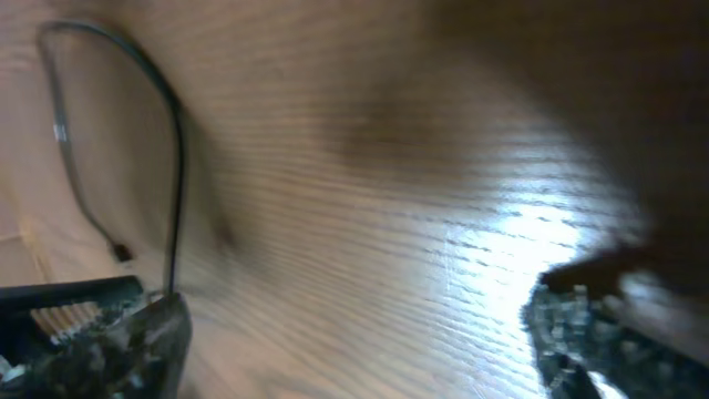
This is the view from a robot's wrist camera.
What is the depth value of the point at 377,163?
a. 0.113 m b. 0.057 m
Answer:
a. 0.113 m
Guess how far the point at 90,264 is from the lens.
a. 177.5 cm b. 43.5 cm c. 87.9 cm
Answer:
b. 43.5 cm
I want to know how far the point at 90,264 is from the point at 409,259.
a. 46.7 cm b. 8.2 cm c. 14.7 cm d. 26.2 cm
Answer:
a. 46.7 cm
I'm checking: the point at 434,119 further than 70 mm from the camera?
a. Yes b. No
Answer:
a. Yes
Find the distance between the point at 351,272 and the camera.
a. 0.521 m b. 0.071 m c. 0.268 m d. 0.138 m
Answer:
d. 0.138 m
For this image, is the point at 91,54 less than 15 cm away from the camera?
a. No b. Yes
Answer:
a. No
